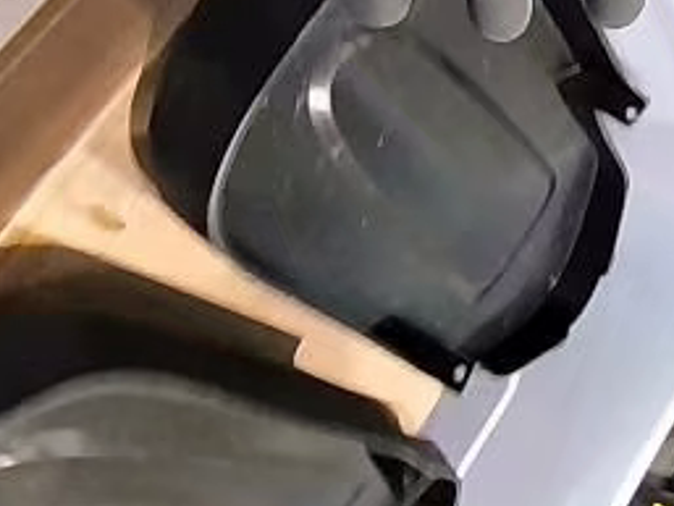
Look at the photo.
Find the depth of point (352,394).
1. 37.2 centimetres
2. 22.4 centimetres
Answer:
1
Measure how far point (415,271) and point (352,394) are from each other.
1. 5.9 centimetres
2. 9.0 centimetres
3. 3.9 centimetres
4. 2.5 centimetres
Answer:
1
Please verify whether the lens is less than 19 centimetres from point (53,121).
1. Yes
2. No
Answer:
2
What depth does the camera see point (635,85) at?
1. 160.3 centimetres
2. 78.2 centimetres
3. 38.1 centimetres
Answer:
3
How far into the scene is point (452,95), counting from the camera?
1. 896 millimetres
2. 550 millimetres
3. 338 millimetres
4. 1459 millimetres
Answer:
3
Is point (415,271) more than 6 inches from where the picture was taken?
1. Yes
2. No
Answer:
1
